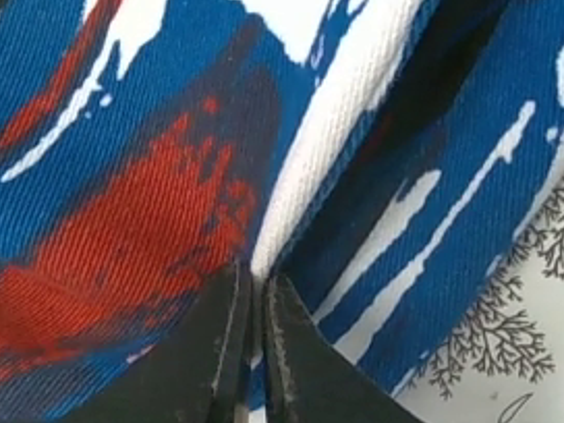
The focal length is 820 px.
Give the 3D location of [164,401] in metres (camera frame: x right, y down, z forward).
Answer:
(-0.012, 0.020, 0.085)

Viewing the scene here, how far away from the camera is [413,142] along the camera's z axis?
0.471 ft

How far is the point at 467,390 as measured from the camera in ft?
0.519

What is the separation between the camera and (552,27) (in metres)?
0.130

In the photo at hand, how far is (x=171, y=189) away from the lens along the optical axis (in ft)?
0.517

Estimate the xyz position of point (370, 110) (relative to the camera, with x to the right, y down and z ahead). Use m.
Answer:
(0.014, -0.017, 0.134)

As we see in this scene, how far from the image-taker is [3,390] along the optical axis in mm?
170

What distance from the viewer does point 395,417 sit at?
8.3 cm

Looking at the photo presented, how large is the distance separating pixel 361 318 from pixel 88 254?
5.5 centimetres

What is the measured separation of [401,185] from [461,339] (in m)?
0.033

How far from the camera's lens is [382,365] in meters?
0.155

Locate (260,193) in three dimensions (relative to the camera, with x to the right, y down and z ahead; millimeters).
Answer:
(-4, -3, 150)

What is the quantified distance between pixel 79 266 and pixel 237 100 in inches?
1.83

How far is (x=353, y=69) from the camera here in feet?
0.435

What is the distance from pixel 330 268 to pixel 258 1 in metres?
0.051

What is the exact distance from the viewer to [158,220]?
15.8cm

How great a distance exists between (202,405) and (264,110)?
7.5cm

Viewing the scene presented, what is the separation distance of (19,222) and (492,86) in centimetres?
9.5
